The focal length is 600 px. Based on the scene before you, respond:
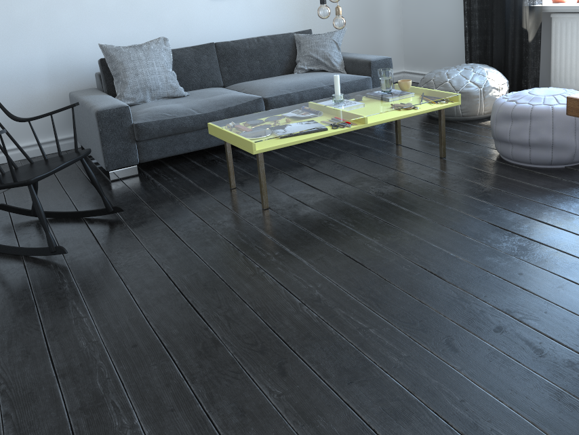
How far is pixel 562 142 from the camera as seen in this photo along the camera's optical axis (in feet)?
10.7

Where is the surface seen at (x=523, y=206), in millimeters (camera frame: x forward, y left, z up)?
(2924, -1124, 56)

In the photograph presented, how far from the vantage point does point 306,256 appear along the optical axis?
2.64 meters

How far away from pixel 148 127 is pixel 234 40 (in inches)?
55.6

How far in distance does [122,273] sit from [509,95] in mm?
2471

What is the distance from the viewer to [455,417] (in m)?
1.69

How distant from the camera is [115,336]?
2194mm

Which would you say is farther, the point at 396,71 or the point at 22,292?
the point at 396,71

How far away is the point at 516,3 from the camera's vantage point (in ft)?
15.1

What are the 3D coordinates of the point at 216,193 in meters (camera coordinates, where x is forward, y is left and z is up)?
(3.50, 0.43, 0.14)

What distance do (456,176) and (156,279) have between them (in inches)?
70.2

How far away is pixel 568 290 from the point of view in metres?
2.21

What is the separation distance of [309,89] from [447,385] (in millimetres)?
2953

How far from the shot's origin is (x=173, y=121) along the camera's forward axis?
3.92 m

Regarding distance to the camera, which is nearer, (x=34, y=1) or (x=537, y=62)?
(x=34, y=1)

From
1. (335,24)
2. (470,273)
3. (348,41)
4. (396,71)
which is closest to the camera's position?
(470,273)

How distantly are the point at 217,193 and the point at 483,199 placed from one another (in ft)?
4.80

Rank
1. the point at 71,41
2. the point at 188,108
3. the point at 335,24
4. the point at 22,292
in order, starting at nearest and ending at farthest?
the point at 22,292 < the point at 335,24 < the point at 188,108 < the point at 71,41

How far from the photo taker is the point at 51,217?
3.35m

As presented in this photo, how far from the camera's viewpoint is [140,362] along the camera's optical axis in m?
2.04

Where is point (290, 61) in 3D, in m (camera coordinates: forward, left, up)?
(5.03, -0.01, 1.34)

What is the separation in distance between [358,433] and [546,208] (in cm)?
171
